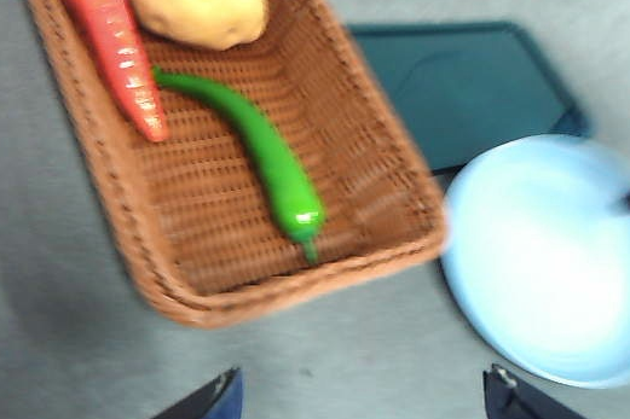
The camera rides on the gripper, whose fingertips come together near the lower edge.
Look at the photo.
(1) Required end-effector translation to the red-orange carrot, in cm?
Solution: 15.0 to the left, 8.1 up and 25.1 forward
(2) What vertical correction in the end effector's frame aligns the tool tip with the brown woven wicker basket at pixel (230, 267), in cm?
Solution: 4.4 down
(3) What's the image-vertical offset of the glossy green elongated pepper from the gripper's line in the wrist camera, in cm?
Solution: 1.7 up
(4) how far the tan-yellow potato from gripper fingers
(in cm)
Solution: 33.6
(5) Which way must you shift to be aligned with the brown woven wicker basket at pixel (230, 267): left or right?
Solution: left
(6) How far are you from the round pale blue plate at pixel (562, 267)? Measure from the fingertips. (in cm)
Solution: 37.5
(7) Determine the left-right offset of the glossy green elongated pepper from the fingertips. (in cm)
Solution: 6.8 to the left
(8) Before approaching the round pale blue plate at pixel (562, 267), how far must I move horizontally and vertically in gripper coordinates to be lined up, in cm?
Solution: 16.3 to the right and 8.5 down
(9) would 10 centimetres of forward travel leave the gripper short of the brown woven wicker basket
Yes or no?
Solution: yes
